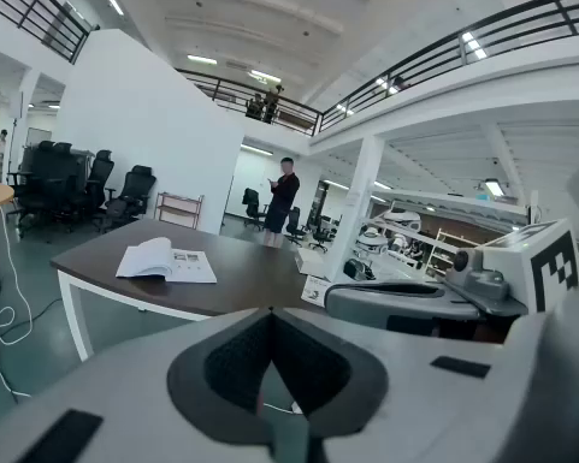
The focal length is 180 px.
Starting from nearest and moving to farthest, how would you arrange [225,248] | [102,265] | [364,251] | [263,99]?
[102,265]
[225,248]
[364,251]
[263,99]

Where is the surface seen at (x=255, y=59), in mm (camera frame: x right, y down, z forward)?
(-1069, -6445, 5074)

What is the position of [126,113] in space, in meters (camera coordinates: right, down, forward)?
(-2.755, -2.043, 2.023)

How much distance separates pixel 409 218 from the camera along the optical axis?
1994 mm

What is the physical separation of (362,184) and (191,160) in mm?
2769

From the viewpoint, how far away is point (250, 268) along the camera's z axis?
0.880m

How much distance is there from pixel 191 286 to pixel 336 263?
2.514 m

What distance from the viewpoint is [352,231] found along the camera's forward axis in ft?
8.728

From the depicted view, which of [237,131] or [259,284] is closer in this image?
[259,284]

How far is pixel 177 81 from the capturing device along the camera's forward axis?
2.205m

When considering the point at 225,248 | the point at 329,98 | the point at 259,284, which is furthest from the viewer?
the point at 329,98

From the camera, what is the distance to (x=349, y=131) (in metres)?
3.016

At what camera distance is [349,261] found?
8.557ft

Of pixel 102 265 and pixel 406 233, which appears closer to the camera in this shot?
pixel 102 265

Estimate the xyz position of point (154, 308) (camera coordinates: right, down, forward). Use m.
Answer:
(-0.402, 0.244, 0.443)

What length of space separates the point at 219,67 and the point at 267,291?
29.207ft

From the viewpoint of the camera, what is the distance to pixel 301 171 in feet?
20.016

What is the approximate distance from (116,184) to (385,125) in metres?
4.389

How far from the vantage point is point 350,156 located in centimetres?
452.6

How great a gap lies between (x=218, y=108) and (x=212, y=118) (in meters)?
0.211

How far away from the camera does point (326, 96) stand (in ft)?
21.146

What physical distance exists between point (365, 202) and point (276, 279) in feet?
7.312

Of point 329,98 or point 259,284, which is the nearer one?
point 259,284
